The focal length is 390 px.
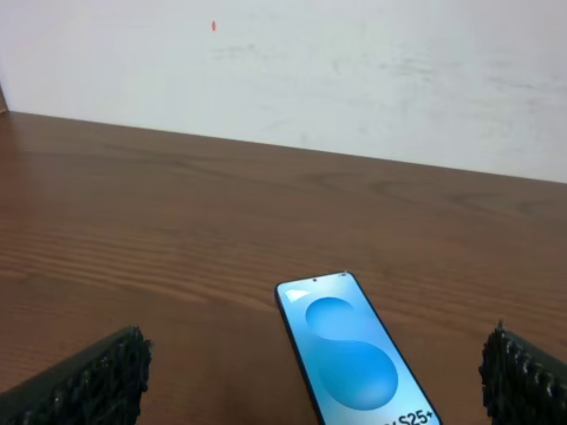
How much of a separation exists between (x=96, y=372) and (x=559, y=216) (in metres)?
0.576

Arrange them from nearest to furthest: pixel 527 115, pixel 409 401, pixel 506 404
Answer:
pixel 506 404 → pixel 409 401 → pixel 527 115

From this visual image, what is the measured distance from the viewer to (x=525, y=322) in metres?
0.320

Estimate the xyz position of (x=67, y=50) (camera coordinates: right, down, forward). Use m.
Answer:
(-0.319, -0.242, 0.600)

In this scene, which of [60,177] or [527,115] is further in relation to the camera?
[527,115]

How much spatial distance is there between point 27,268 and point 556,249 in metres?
0.546

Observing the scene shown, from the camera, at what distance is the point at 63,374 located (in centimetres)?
7.1

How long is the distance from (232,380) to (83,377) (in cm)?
21.2

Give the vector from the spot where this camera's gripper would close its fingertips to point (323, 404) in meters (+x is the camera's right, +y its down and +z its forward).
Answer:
(0.018, 0.090, 0.151)

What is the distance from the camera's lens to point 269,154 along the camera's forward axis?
0.593 metres

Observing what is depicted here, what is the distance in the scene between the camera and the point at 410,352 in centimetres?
29.1

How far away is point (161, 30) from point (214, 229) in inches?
12.92

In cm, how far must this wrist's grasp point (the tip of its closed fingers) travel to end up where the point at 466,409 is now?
22.1

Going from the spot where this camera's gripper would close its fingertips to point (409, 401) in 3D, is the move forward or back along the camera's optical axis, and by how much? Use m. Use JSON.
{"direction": "forward", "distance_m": 0.152}

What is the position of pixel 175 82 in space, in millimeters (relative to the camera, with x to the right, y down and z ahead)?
(-162, -197, 596)

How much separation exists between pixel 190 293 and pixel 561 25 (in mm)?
562

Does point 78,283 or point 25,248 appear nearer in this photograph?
point 78,283

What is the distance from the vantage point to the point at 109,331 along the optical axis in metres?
0.300

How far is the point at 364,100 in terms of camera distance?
562 millimetres

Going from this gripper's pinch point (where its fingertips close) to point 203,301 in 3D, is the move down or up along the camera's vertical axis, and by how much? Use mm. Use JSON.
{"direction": "down", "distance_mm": 41}

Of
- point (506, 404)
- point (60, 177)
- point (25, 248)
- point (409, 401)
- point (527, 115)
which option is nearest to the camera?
point (506, 404)

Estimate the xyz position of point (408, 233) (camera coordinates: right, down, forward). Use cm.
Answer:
(14.4, 2.4, 43.1)

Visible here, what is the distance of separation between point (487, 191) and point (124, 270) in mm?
477

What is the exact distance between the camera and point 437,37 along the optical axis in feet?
1.647

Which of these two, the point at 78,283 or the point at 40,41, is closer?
the point at 78,283

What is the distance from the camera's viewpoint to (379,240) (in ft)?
1.366

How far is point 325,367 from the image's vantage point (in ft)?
0.879
